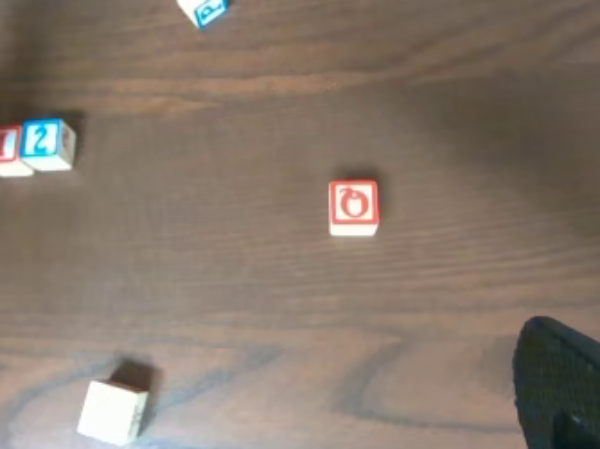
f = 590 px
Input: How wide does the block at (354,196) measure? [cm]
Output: Just about 3.1 cm.
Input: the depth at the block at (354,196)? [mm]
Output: 377 mm from the camera.
